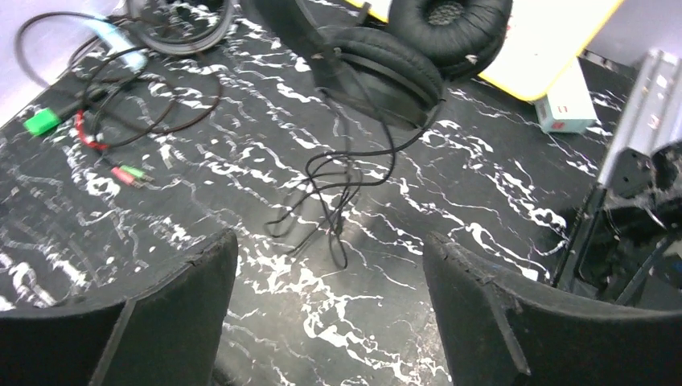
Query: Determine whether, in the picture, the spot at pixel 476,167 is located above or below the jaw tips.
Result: The spot at pixel 476,167 appears above the jaw tips in the picture.
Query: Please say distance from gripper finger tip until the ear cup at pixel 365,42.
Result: Looks like 3.9 inches.
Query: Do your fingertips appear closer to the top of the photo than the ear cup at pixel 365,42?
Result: No.
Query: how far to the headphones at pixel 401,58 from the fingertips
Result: About 3.8 inches.
